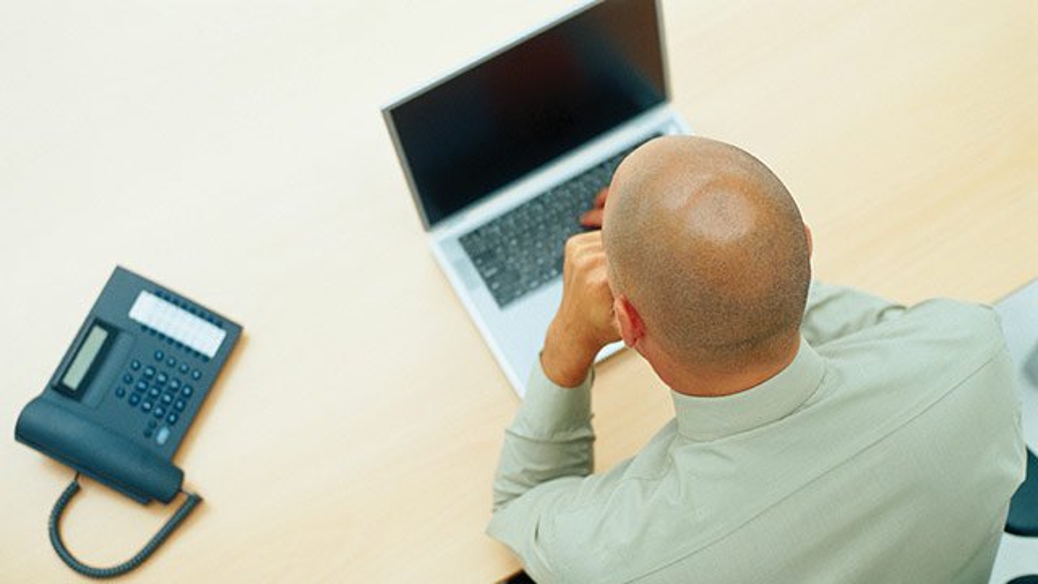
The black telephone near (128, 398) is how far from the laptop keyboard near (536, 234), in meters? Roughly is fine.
0.4 m.
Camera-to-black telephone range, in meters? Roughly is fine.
1.6 m.
